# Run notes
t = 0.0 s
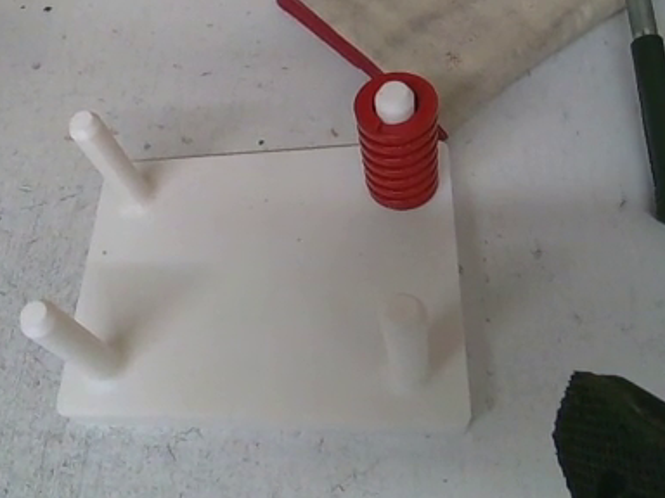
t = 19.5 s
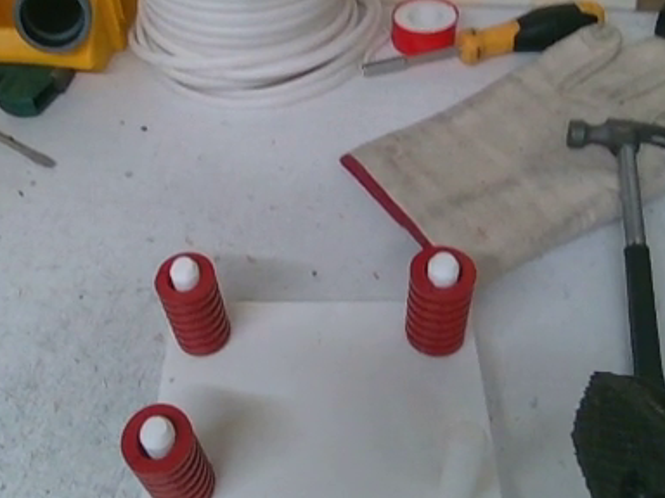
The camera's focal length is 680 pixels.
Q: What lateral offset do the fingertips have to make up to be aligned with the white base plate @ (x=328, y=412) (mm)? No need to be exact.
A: About 40 mm right, I think.
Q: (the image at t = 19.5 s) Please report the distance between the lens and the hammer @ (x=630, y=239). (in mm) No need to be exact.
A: It's roughly 353 mm from the lens.
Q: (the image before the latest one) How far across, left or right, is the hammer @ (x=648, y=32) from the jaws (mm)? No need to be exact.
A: 167 mm right, roughly.
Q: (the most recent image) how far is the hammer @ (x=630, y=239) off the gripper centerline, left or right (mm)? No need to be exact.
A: Roughly 204 mm right for the hammer @ (x=630, y=239).
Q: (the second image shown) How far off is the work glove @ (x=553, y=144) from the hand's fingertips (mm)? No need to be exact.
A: approx 375 mm
